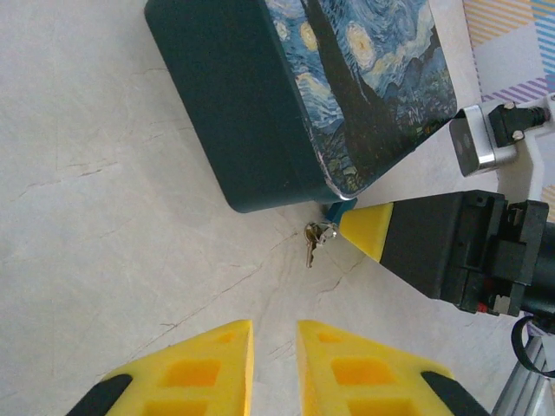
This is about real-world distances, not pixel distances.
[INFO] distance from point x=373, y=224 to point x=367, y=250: 16 mm
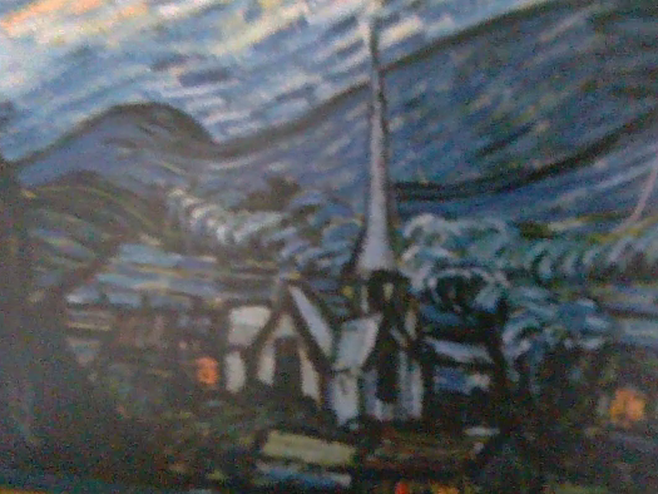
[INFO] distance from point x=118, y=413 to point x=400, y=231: 45 mm
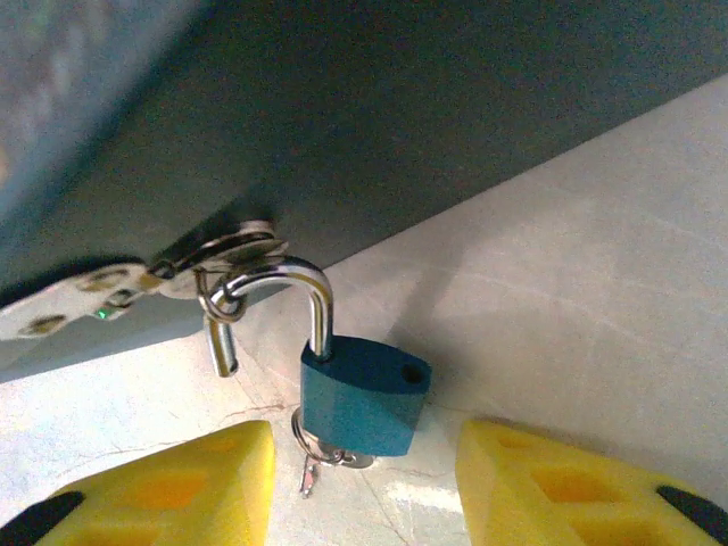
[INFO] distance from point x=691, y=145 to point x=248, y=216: 67 mm
